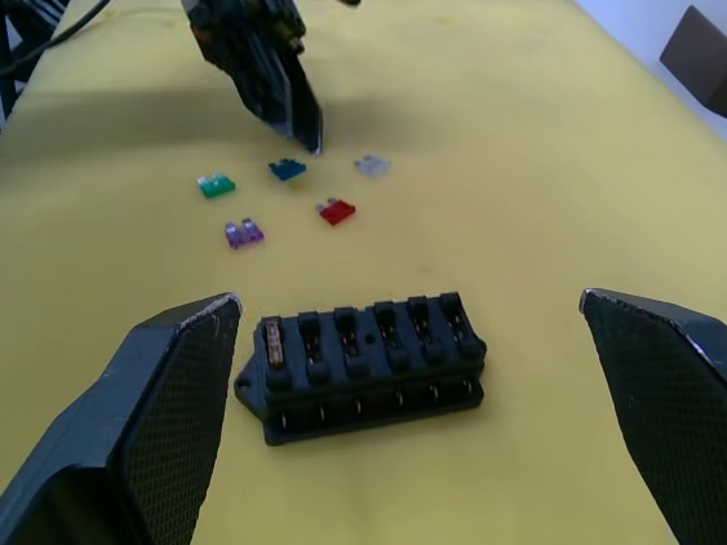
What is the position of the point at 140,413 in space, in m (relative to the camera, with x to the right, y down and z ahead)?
(-0.027, 0.017, 0.062)

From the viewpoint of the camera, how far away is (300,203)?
0.307m

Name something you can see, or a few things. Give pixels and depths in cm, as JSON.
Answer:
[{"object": "orange fuse", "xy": [274, 355], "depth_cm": 20.6}]

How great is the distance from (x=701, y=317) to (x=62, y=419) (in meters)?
0.090

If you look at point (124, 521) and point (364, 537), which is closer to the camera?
point (124, 521)

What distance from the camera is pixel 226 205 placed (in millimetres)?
297

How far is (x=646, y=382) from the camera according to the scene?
82mm

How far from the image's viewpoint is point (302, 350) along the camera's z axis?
0.213 metres

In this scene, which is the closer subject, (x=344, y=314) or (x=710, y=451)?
(x=710, y=451)

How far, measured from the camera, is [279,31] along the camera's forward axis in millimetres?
308

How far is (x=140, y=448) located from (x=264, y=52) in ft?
0.971

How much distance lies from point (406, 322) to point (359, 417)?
0.152 ft

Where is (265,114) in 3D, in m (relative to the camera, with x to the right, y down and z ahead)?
(-0.064, -0.103, 0.329)

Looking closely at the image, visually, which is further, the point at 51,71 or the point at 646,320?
the point at 51,71

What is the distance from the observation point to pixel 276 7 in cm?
30.0

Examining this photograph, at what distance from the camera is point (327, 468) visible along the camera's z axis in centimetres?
20.4

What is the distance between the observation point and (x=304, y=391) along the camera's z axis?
20.3 centimetres

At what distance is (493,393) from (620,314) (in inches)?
6.07
